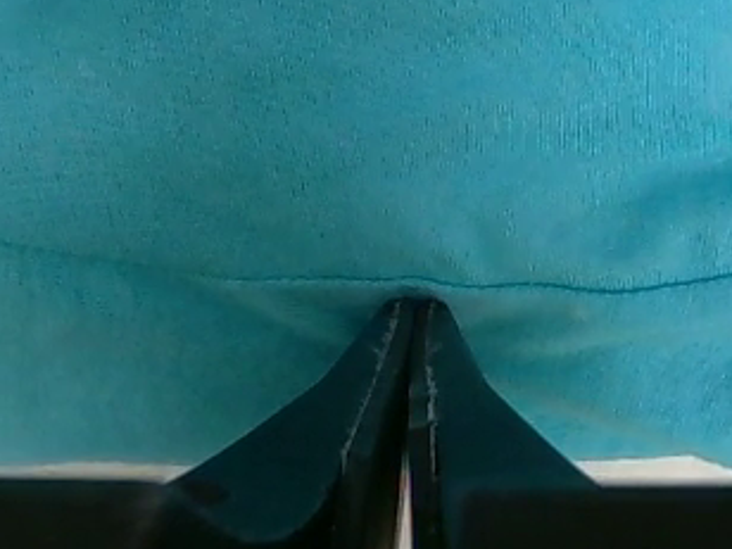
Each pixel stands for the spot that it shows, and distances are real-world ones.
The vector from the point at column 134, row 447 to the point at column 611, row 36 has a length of 0.101 m.
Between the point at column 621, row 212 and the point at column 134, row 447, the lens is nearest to the point at column 621, row 212.
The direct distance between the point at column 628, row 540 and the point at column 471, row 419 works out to 0.063 m.
